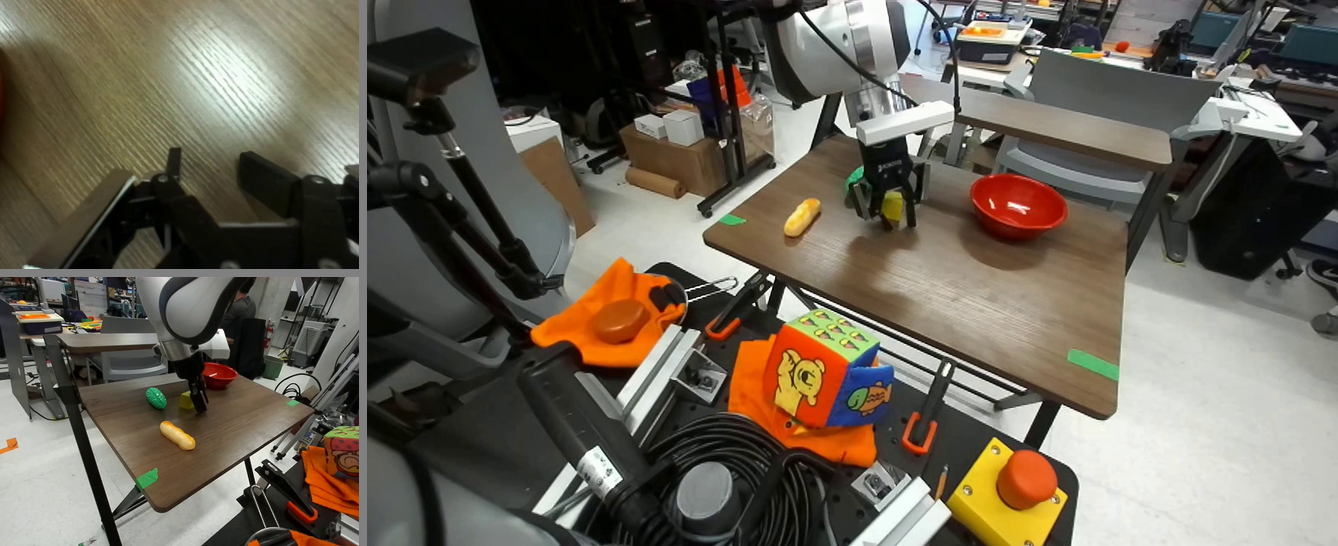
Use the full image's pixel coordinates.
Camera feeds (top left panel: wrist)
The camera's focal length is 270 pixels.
Q1. For this image, determine the depth of the spot at (355, 41). Measure in mm.
A1. 179 mm

Q2. From this vantage point, how far off is the spot at (206, 57) (mm)?
A2. 186 mm

Q3. Relative to the spot at (297, 252), how far back does the spot at (173, 25) sit (mm)?
A3. 107 mm

Q4. depth from camera for the table at (105, 93)
Measure in mm.
A4. 189 mm

Q5. Q: distance between the table at (105, 93) and the spot at (136, 79) (mm)?
A5. 23 mm

Q6. Estimate how far from the lens the spot at (284, 115) is. Measure in mm.
A6. 176 mm

